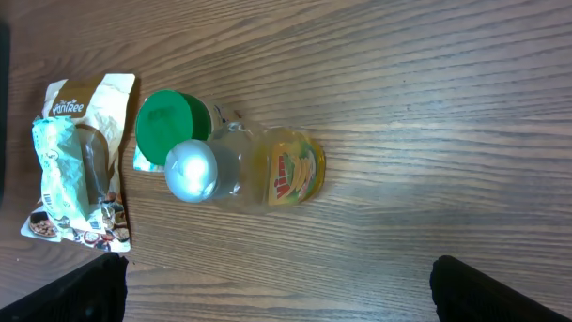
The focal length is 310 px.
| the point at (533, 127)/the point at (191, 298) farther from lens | The point at (191, 298). |
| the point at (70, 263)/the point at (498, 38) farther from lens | The point at (70, 263). |
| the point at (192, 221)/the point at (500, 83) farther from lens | The point at (192, 221). |
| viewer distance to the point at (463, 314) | 0.08 metres. |
